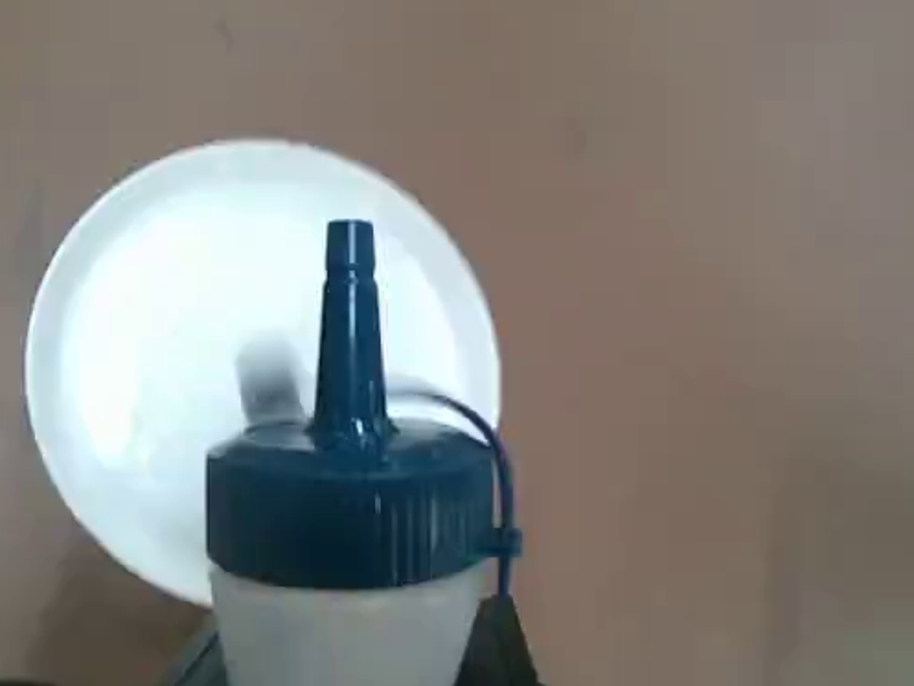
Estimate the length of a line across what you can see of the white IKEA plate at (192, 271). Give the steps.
Physical size ≈ 18.0 cm
Edges: (47, 467), (435, 221)
Size in pixels = sqrt((435 - 47)^2 + (467 - 221)^2) = 459 px
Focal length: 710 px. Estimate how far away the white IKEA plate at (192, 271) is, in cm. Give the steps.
Distance from the camera = focal length * physical size / size in pixels = 710 * 18.0 / 459 = 27.8 cm
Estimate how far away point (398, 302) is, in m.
0.308
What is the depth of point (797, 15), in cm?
45.5
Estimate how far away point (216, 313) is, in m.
0.286
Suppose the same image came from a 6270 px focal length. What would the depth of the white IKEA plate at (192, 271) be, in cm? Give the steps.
Distance from the camera = focal length * physical size / size in pixels = 6270 * 18.0 / 459 = 245.9 cm
